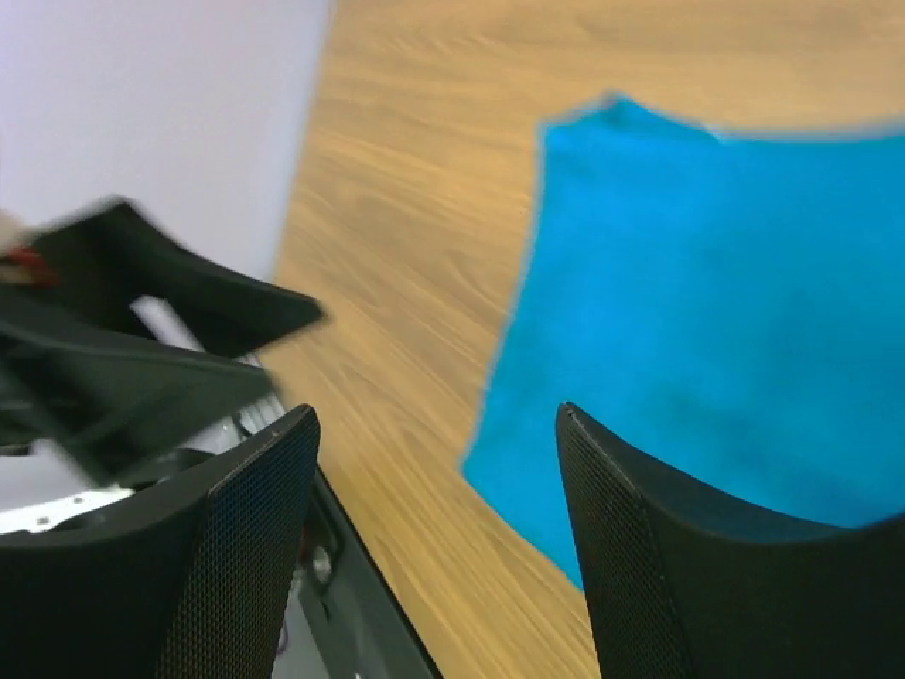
Q1. How much farther forward along the gripper's axis is the teal cloth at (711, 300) than the fingertips, in inches? Roughly is fine.
A1. 3 inches

Q2. distance left right from fingers to the teal cloth, in inches? Roughly is fine.
A2. 4 inches right

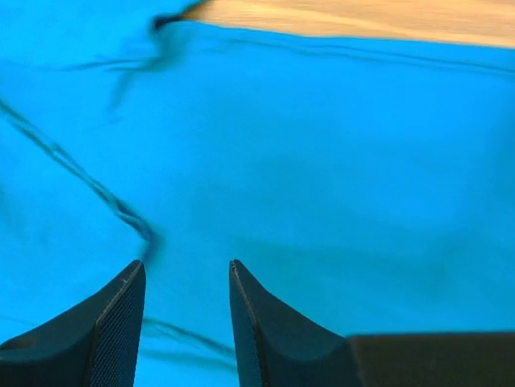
Q3. How much farther forward along the gripper's axis is the cloth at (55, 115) than the fingertips, in inches? Roughly is fine.
A3. 5 inches

Q4. distance left right from fingers to the cloth, in inches? Roughly is fine.
A4. 3 inches left

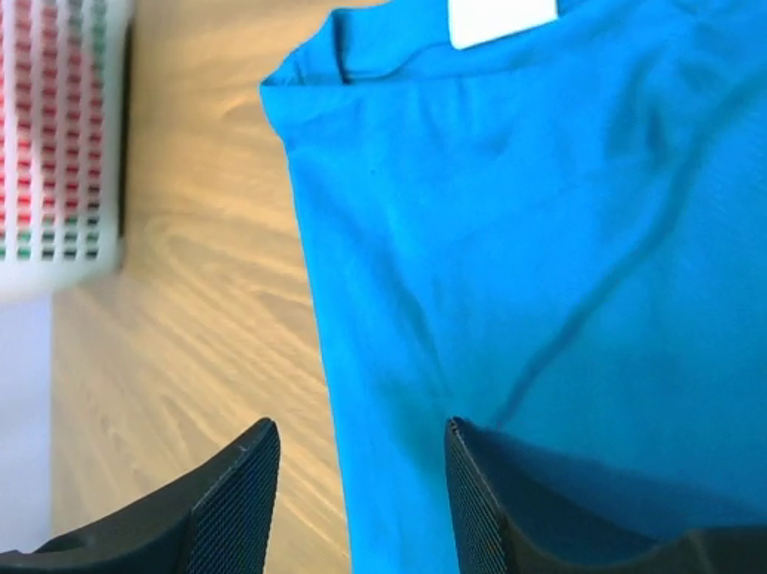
Q5. How much farther forward along the gripper's axis is the basket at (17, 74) than the fingertips, in inches? Roughly is fine.
A5. 9 inches

Q6. distance left right from fingers to the teal-blue t-shirt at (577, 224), in inches? Roughly is fine.
A6. 2 inches right

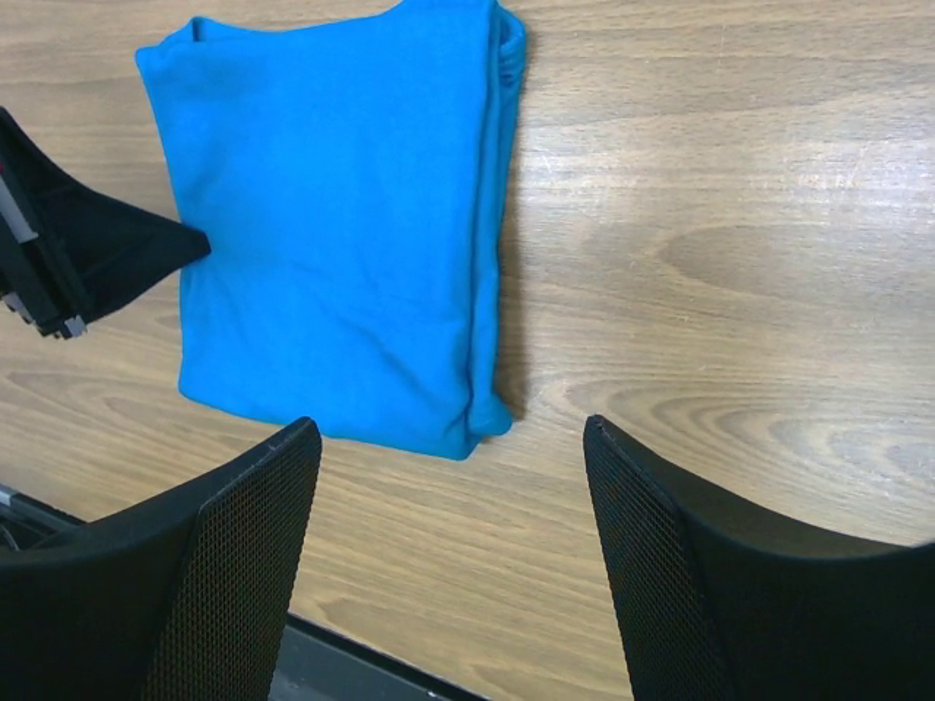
Q7. How much farther forward along the gripper's axis is the teal-blue t-shirt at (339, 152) than the fingertips, in inches? Roughly is fine.
A7. 7 inches

Q8. distance left right from fingers to the teal-blue t-shirt, in inches? Roughly is fine.
A8. 2 inches left

